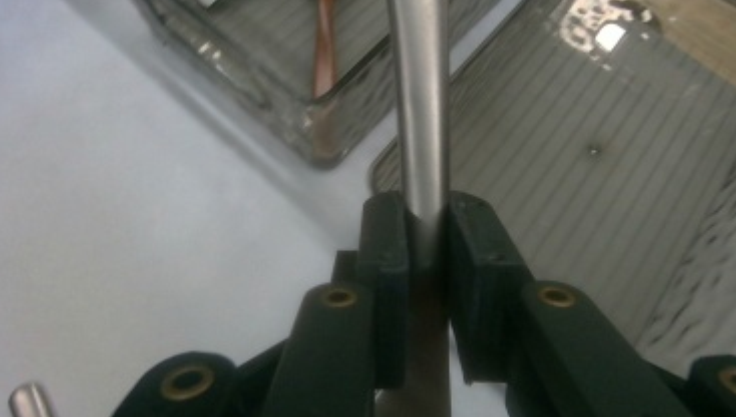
What's the z-distance of point (187, 79) from the camera?
Answer:
Roughly 26.2 cm from the viewpoint.
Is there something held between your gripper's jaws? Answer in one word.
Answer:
Yes
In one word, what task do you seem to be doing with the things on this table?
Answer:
Sorting
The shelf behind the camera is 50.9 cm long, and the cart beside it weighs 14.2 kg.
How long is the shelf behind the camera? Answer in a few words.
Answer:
50.9 cm
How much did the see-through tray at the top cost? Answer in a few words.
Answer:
Can't tell from the photo
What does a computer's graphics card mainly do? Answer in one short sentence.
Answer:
It produces the images shown on the screen.
Can you measure the spot at (416, 87) to point (532, 383)?
Answer:
My estimate is 5.6 cm.
